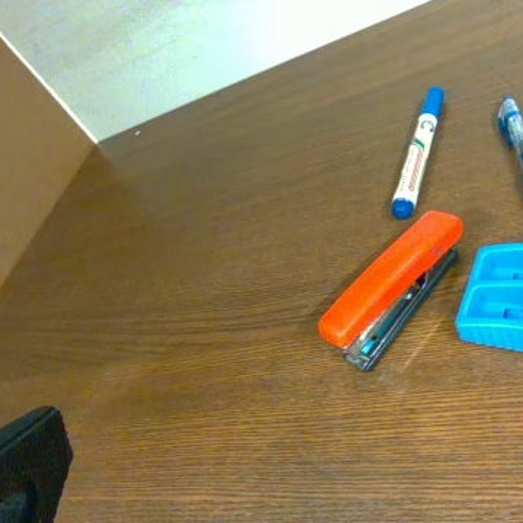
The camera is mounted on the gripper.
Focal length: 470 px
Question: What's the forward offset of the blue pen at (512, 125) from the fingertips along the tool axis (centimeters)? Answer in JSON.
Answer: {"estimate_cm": 26.1}

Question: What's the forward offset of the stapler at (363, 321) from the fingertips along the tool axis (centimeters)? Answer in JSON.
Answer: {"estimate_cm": 13.2}

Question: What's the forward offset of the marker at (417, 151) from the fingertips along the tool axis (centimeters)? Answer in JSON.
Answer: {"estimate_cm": 27.1}

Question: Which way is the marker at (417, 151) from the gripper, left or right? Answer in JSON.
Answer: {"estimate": "right"}

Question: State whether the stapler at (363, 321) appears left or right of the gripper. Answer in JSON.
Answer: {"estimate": "right"}

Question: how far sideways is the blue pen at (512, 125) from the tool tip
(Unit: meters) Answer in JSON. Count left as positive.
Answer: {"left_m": -0.143}

